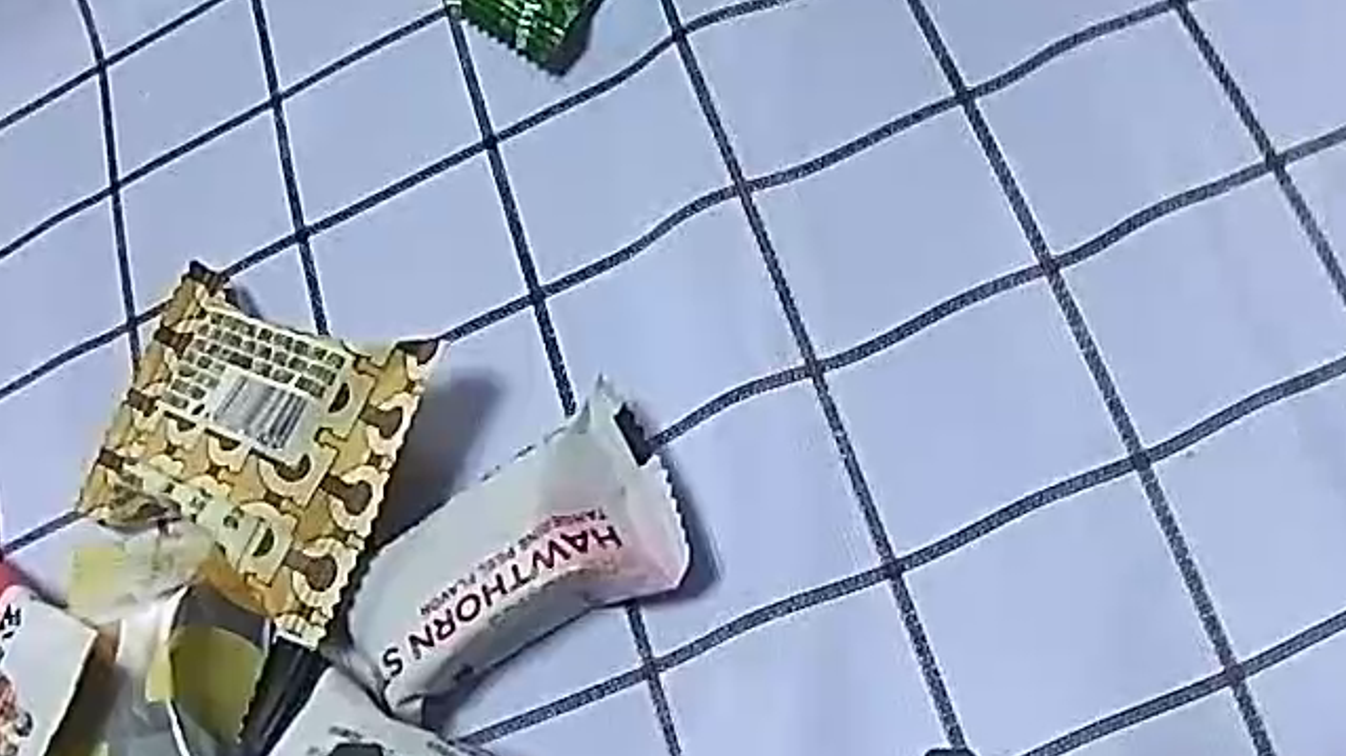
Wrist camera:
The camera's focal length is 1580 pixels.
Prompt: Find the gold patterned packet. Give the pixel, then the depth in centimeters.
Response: [260, 449], 25.2 cm

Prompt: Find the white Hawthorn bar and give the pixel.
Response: [517, 586]

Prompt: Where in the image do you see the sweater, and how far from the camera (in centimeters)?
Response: I can't see the sweater here.

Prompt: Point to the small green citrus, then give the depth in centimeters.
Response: I can't tell, because I don't see any small green citrus.

